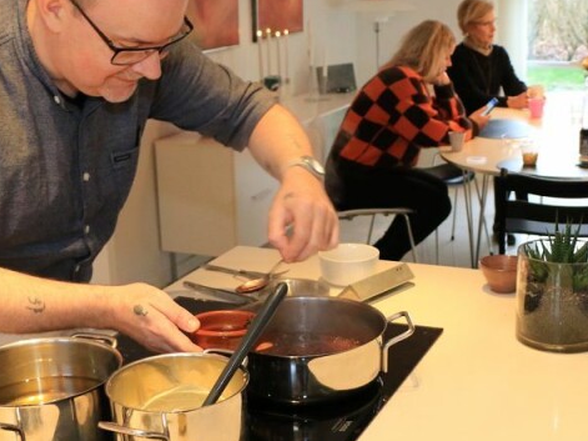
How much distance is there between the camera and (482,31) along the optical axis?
584 cm

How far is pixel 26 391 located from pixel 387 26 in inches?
244

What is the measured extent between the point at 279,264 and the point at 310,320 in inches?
22.3

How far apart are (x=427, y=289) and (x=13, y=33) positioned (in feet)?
3.21

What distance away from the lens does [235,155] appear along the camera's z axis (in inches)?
190

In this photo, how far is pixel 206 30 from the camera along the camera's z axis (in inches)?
205

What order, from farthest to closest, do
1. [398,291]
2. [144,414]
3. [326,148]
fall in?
[326,148] → [398,291] → [144,414]

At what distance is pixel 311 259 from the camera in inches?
91.7

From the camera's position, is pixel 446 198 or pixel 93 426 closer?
pixel 93 426

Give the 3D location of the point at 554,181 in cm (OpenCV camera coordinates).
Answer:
(95, -14, 352)

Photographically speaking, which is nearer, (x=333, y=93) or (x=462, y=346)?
(x=462, y=346)

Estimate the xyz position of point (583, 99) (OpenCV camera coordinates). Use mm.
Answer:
(1633, -683, 5453)

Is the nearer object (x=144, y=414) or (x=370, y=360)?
(x=144, y=414)

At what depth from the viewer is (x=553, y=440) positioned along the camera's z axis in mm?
1432

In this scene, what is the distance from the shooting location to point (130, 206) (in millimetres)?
4758

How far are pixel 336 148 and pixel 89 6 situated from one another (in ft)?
10.5

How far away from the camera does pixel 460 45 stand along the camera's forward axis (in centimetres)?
586

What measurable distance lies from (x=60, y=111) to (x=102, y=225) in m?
0.27

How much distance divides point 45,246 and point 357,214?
213 centimetres

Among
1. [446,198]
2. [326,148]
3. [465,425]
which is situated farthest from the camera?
[326,148]

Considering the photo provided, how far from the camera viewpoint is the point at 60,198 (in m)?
1.77

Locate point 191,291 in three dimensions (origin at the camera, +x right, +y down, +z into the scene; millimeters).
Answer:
(-208, 146, 2064)

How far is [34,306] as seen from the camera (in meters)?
1.48
